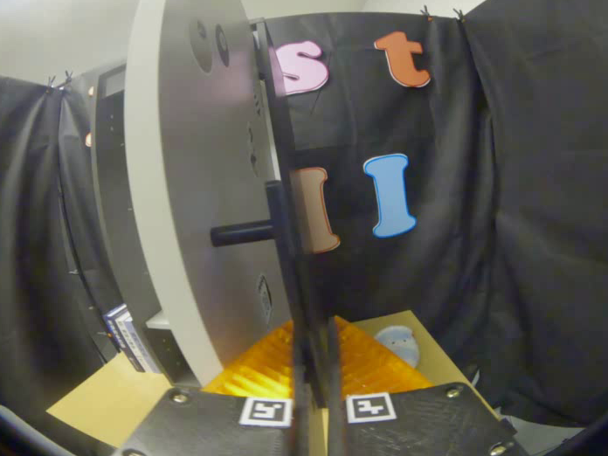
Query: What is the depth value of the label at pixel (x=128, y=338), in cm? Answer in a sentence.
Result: From the lens, the label at pixel (x=128, y=338) is about 65.1 centimeters away.
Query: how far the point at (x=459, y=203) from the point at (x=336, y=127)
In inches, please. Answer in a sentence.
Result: The point at (x=459, y=203) and the point at (x=336, y=127) are 18.9 inches apart.
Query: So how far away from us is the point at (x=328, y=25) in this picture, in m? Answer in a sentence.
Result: In camera coordinates, the point at (x=328, y=25) has a depth of 0.742 meters.
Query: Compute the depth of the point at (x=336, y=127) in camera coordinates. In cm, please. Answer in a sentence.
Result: The distance from the camera to the point at (x=336, y=127) is 80.9 centimeters.
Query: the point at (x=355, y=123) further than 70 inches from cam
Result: No.
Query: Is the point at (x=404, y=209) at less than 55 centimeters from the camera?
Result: No.
